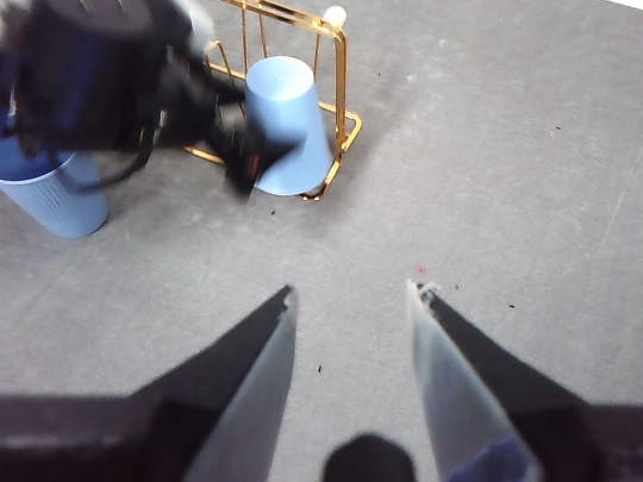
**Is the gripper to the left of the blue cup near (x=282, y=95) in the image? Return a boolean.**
false

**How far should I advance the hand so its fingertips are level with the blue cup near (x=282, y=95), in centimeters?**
Roughly 33 centimeters ahead of the tips.

